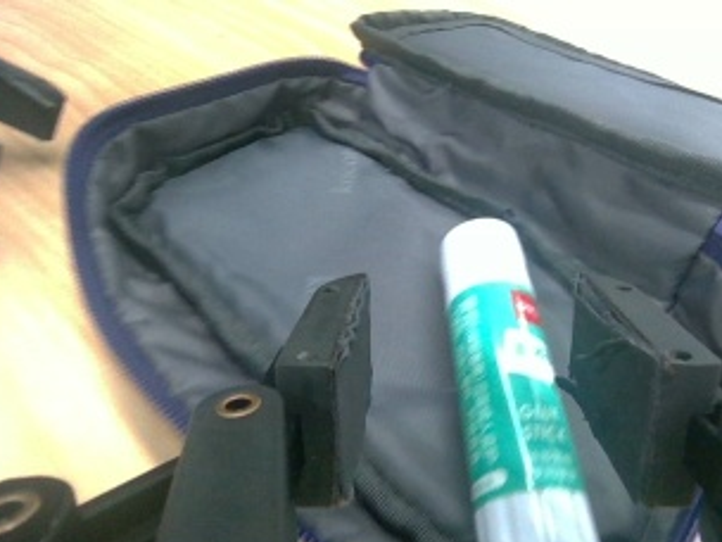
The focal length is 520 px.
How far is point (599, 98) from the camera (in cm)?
19.4
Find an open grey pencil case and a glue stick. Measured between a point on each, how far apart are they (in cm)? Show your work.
Open grey pencil case: pixel (283, 203), depth: about 19.9 cm
Glue stick: pixel (509, 393), depth: about 12.1 cm
Gap across the image: about 9.4 cm
Depth gap = 19.9 - 12.1 = 7.8 cm
Total distance = sqrt(gap across the image^2 + depth gap^2) = sqrt(9.4^2 + 7.8^2) = 12.2 cm
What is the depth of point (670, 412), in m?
0.072
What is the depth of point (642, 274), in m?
0.164
